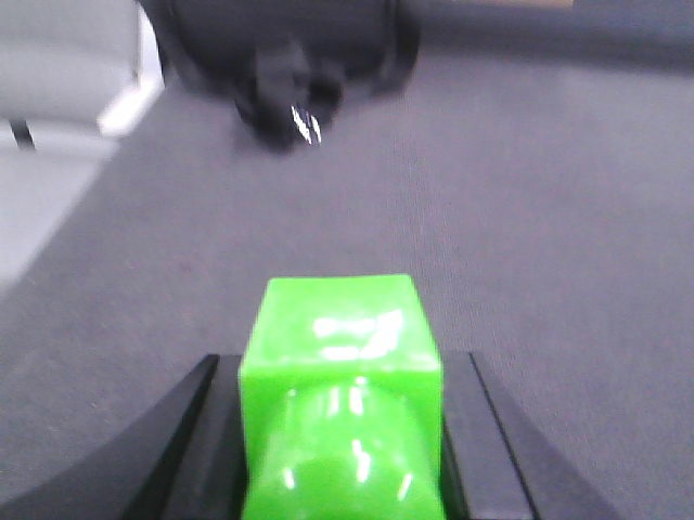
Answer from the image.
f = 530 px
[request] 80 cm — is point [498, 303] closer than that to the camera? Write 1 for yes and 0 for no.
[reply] 1
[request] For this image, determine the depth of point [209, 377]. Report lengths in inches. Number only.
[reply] 4.2
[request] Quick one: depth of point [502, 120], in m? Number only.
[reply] 0.625
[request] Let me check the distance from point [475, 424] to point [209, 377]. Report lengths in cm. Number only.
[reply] 5.1
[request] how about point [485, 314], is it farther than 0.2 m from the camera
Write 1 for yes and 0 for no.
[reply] 1
